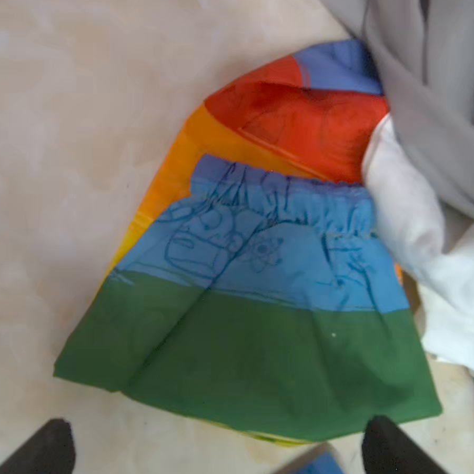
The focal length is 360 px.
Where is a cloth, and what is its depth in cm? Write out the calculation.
Location: (252, 351)
Edges: (197, 109), (255, 436)
Size in the image = √((255 - 197)² + (436 - 109)²) = 332 px
Physical size ≈ 13.4 cm
Depth = focal length · physical size / size in the image = 360 · 13.4 / 332 = 14.5 cm
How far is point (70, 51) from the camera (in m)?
0.157
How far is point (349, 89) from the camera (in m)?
0.176
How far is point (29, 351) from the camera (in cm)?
13.1
